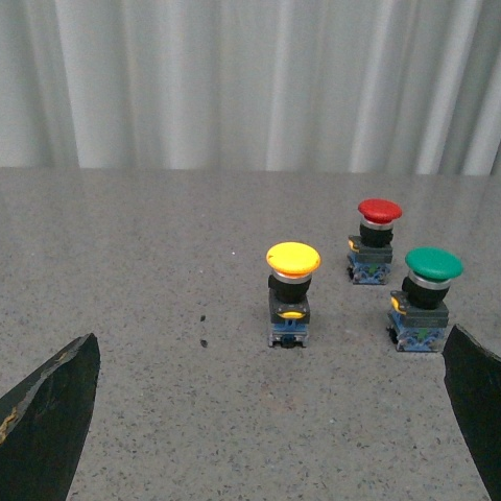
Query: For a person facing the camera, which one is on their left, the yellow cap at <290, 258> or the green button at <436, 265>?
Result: the green button
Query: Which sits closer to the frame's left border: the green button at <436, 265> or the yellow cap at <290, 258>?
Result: the yellow cap
